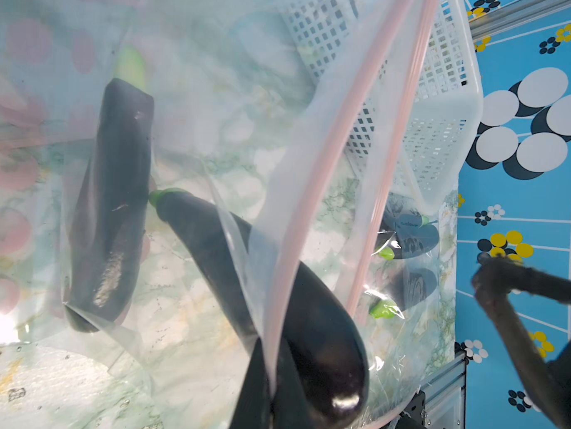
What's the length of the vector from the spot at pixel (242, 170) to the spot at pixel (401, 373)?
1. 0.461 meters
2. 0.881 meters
1
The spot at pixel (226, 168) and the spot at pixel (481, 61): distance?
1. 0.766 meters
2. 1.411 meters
1
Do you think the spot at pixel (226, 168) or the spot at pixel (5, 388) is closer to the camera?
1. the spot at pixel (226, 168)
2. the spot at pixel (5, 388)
2
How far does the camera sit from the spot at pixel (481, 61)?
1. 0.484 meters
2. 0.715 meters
2
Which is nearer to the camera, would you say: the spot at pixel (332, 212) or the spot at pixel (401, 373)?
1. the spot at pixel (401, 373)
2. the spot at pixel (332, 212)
2
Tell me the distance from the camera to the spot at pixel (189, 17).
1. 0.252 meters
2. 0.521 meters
1
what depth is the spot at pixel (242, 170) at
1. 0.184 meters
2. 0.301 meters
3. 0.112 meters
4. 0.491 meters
2
